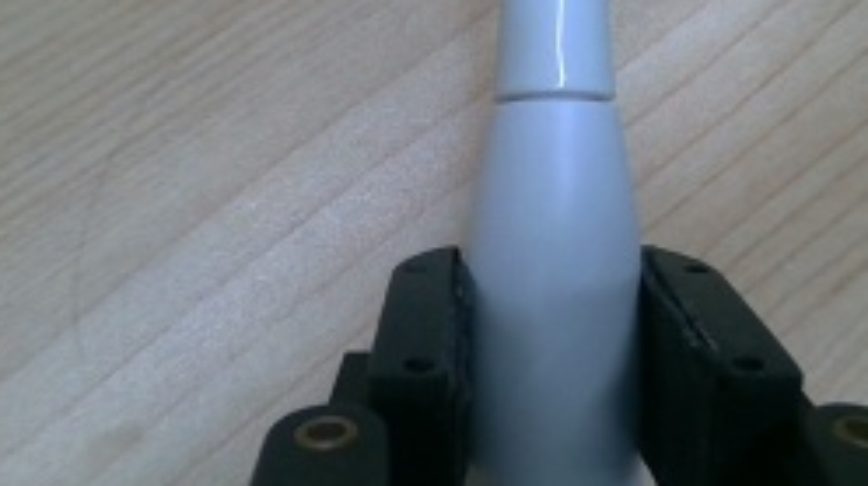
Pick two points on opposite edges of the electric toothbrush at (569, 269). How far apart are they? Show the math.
Physical size ≈ 2.1 cm
Endpoints: (470, 269), (638, 269)
Size in the image = 638 - 470 = 168 px
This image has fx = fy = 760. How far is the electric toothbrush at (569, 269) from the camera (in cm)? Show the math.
Distance = focal length · physical size / size in the image = 760 · 2.1 / 168 = 9.5 cm
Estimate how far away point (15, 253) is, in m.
0.12
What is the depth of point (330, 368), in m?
0.13
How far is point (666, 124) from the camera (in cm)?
13.3
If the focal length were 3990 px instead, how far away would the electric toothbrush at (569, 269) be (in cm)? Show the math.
Distance = focal length · physical size / size in the image = 3990 · 2.1 / 168 = 49.9 cm
